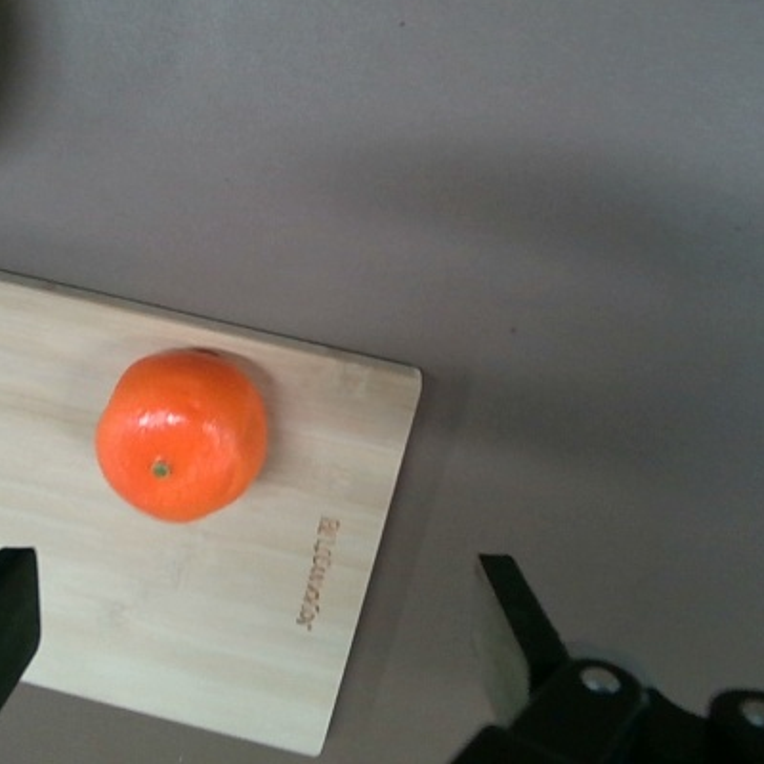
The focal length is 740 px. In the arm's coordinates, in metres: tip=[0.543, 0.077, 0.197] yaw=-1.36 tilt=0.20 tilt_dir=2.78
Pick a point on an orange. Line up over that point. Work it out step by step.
Orange: pixel (180, 438)
Spot straight below the gripper: (327, 335)
Offset right in the picture ≈ -0.056 m
Offset up in the picture ≈ -0.024 m
Picture right, in the arm's axes = (cos(yaw), sin(yaw)) = (cos(-1.36), sin(-1.36)) = (0.209, -0.978)
Picture up, in the arm's axes = (-sin(yaw), cos(yaw)) = (0.978, 0.209)
Move = offset right * picture right + offset up * picture up = -0.056 * (0.209, -0.978) + (-0.024) * (0.978, 0.209) = (-0.035, 0.050) m
New position = tip + move = (0.543, 0.077) + (-0.035, 0.050) = (0.508, 0.127) m
Distance to move = sqrt((-0.035)^2 + 0.050^2) = 0.061 m
Lined up already (within 0.02 m)? 0.061 >= 0.02, so no
